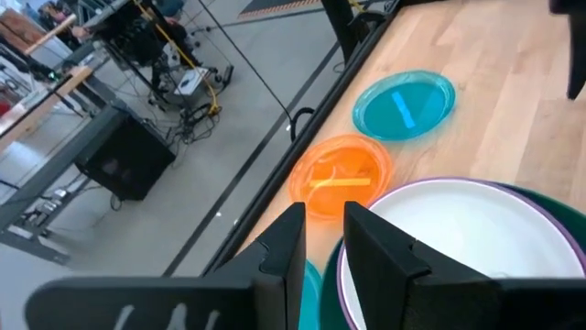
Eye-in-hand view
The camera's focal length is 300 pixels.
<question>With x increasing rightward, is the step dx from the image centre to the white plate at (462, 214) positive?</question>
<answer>yes</answer>
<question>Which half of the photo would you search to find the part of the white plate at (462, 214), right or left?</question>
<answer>right</answer>
